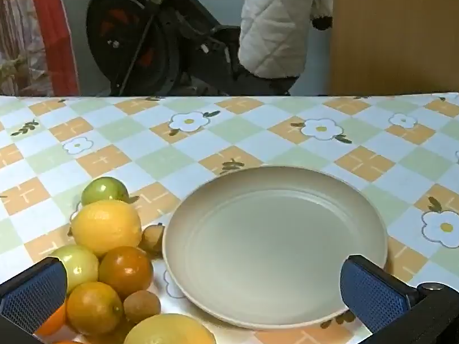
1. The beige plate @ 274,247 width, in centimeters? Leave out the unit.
19.6
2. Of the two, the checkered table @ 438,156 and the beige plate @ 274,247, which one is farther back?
checkered table
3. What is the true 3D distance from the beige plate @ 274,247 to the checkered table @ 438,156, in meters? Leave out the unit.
0.259
